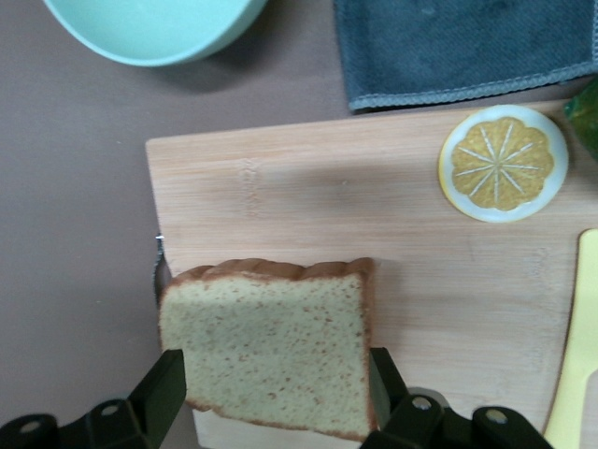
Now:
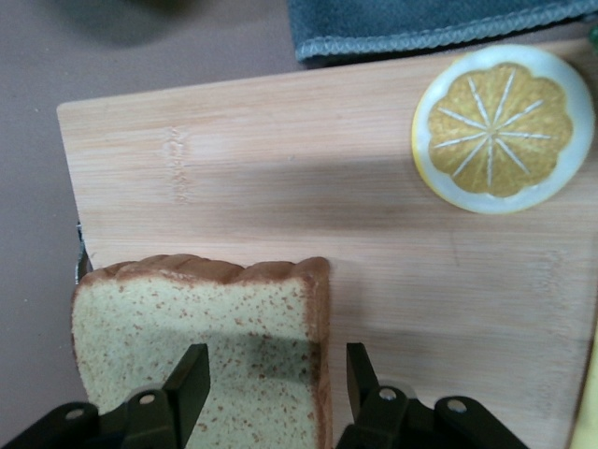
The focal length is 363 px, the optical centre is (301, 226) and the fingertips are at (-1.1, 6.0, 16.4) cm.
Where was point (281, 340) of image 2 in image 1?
[340, 322]
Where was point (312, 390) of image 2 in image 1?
[364, 359]
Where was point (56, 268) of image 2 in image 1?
[128, 274]
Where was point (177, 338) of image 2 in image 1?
[253, 325]
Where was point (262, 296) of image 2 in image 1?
[326, 288]
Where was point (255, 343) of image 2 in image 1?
[319, 326]
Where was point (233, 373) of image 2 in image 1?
[300, 350]
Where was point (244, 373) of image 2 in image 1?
[309, 350]
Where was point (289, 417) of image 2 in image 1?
[345, 382]
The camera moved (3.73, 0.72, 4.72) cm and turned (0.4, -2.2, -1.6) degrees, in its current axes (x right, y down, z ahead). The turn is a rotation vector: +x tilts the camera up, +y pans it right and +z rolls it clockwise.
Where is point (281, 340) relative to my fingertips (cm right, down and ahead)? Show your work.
Same point in image 1: (340, 322)
Lens distortion: small
Corrected for the turn = (340, 322) rotated by (-0.4, 2.2, 1.6) degrees = (351, 326)
Parallax in x = 351 - 281 = 70 px
Pixels from centre = 351 - 301 = 50 px
Depth = (focal length × move right - pixels from centre × move ahead) / parallax = (363 × 3.73 - 50 × 4.72) / 70 = (1353.99 - 236) / 70 = 1117.99 / 70 = 16.0 cm
Right of the camera = (x - centre x) × depth / focal length = (281 - 301) × 16.0 / 363 = -0.9 cm
Down from the camera = (y - centre y) × depth / focal length = (340 - 226) × 16.0 / 363 = 5.0 cm
From the fingertips = (right, down, depth) - fingertips = (-0.9, 5.0, 16.0) - (-1.1, 6.0, 16.4) = (0.2, -1.0, -0.4) cm
Between the fingers? maybe
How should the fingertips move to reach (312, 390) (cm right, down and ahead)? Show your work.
Same point in image 1: (364, 359)
Lens distortion: small
Corrected for the turn = (364, 359) rotated by (-0.4, 2.2, 1.6) degrees = (375, 365)
Parallax in x = 375 - 312 = 63 px
Pixels from centre = 375 - 301 = 74 px
Depth = (focal length × move right - pixels from centre × move ahead) / parallax = (363 × 3.73 - 74 × 4.72) / 63 = (1353.99 - 349.28) / 63 = 1004.71 / 63 = 15.9 cm
Right of the camera = (x - centre x) × depth / focal length = (312 - 301) × 15.9 / 363 = 0.5 cm
Down from the camera = (y - centre y) × depth / focal length = (390 - 226) × 15.9 / 363 = 7.2 cm
From the fingertips = (right, down, depth) - fingertips = (0.5, 7.2, 15.9) - (-1.1, 6.0, 16.4) = (1.6, 1.2, -0.5) cm
Between the fingers? maybe
